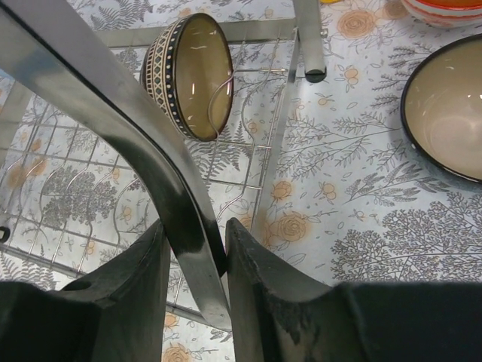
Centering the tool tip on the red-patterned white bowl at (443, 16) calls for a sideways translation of 21.6cm right.
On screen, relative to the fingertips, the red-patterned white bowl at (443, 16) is higher.
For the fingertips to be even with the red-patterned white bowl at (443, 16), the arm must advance 21.4cm.
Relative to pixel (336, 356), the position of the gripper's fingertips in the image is higher.
